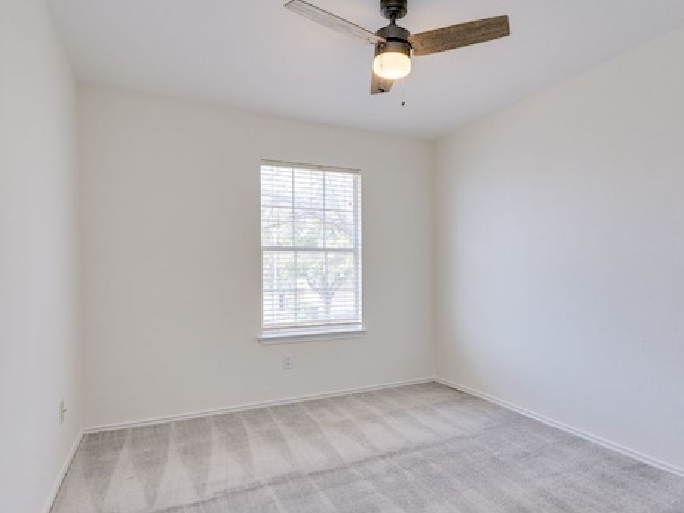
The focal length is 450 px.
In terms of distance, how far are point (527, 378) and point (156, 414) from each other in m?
2.94

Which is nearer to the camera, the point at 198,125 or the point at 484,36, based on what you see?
the point at 484,36

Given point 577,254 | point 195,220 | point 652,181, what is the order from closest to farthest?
1. point 652,181
2. point 577,254
3. point 195,220

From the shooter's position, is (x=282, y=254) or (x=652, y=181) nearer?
(x=652, y=181)

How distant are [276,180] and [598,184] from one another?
261 centimetres

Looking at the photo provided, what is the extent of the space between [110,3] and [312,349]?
113 inches

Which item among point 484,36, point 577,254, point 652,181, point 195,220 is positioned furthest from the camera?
point 195,220

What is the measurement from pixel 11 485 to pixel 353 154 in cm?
342

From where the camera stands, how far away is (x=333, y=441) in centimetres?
314

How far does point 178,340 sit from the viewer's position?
375 cm

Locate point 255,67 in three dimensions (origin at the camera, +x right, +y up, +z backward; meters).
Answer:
(-0.56, 1.26, -3.11)

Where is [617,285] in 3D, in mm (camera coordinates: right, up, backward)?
(1798, -188, -2762)

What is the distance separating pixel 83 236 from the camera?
3.53 meters

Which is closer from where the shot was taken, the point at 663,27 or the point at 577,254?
the point at 663,27

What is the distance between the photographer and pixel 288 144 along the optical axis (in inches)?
163

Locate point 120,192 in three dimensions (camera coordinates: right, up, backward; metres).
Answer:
(-1.66, 0.49, -3.63)

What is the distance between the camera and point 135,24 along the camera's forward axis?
2651 mm

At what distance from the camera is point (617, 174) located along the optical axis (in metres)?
2.77

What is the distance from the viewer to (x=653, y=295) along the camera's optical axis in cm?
254

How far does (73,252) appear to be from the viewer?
130 inches

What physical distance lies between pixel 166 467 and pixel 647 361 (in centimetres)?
299

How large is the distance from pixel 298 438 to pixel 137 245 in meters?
1.91

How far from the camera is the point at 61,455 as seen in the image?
9.07 ft
